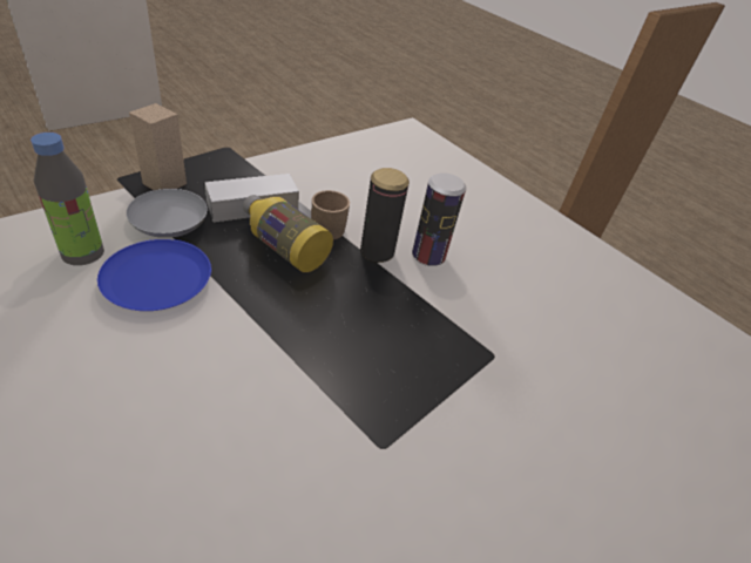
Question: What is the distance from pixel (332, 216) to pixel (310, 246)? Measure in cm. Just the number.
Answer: 8

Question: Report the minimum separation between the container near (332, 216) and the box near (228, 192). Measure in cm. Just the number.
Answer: 4

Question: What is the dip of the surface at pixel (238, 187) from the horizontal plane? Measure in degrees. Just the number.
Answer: 0

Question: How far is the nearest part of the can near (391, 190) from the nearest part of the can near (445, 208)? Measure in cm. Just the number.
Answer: 3

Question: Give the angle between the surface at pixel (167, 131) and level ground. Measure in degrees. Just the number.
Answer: 90

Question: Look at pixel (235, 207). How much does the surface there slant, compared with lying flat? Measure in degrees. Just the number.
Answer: 90

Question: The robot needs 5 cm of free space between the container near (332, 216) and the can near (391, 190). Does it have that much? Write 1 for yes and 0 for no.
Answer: 0

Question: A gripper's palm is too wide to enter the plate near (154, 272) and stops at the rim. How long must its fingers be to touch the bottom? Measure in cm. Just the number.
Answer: 1

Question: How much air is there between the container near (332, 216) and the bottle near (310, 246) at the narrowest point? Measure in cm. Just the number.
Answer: 2

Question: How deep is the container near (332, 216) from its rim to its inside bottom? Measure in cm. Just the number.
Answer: 5

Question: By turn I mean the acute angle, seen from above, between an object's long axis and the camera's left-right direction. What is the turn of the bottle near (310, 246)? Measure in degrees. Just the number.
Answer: 43

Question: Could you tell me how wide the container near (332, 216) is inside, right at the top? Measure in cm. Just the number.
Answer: 5

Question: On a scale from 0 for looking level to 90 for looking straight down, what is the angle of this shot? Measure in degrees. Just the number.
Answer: 42

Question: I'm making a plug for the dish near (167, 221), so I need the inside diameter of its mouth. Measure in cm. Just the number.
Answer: 11

